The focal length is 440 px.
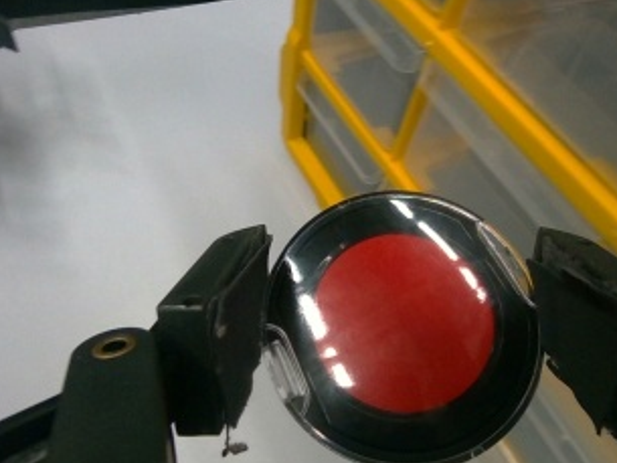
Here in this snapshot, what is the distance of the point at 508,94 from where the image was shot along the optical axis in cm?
18.4

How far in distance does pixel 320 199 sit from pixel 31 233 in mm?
232

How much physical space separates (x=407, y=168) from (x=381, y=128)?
0.032 m

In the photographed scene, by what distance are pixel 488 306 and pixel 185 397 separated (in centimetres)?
5.4

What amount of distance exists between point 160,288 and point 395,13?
25.8 cm

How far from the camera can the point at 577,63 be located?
0.154 meters

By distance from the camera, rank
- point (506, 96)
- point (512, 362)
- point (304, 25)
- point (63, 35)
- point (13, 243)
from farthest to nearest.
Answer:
point (63, 35) → point (13, 243) → point (304, 25) → point (506, 96) → point (512, 362)

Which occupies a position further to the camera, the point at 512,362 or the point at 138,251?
the point at 138,251

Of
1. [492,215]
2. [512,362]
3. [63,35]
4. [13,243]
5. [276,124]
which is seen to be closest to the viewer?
[512,362]

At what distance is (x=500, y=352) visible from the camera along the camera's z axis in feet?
0.247

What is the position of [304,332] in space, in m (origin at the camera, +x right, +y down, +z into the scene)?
(-0.001, 0.019, 0.083)

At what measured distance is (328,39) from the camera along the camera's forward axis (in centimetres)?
30.4

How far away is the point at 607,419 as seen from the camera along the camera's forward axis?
0.067 meters

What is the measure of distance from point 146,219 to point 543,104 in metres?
0.317

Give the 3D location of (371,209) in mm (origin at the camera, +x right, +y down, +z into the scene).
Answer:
(13, -4, 88)

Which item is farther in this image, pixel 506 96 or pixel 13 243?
pixel 13 243

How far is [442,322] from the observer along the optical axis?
0.255ft

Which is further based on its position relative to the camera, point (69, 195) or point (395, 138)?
point (69, 195)

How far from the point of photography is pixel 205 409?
7.2cm

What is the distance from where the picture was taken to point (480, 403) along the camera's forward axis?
0.243ft

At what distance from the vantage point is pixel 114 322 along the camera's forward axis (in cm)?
33.7

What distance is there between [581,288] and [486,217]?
0.523 feet

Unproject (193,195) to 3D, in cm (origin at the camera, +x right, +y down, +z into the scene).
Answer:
(-10.0, -3.2, 40.2)
